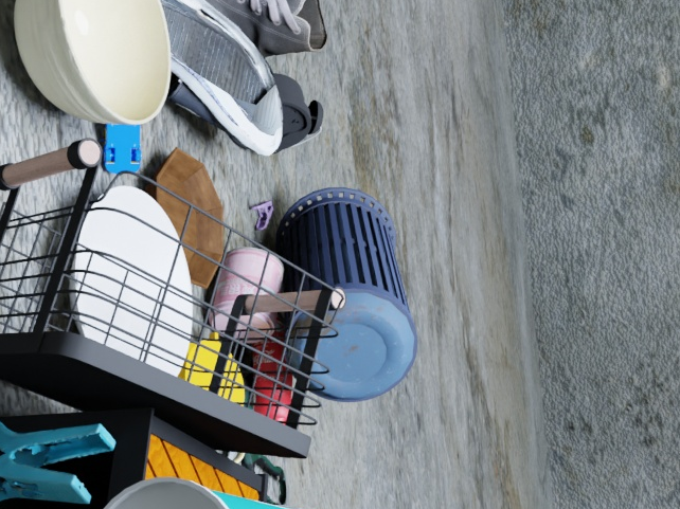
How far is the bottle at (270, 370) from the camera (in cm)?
101.6
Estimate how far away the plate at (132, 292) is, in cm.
80.0
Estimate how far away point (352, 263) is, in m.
0.953
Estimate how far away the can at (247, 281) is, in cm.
98.0
